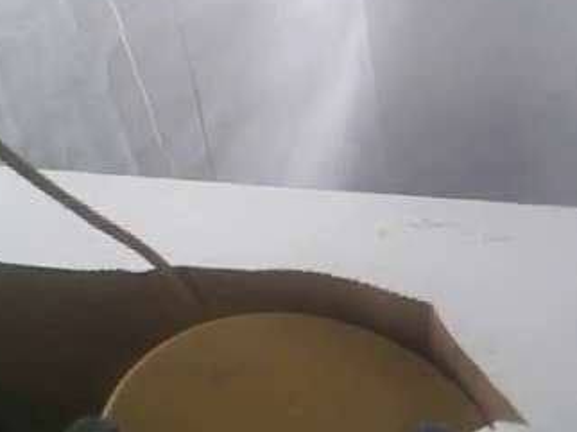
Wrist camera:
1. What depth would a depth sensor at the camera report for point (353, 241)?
I'd estimate 62.4 cm.
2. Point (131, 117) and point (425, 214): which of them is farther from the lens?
I'd go with point (131, 117).
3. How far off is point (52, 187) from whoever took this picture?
The camera is 69.4 cm from point (52, 187).
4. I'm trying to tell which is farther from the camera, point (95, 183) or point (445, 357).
I'd go with point (95, 183).
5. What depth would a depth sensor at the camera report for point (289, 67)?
About 70.3 cm.
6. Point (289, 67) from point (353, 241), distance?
Roughly 16.3 cm.
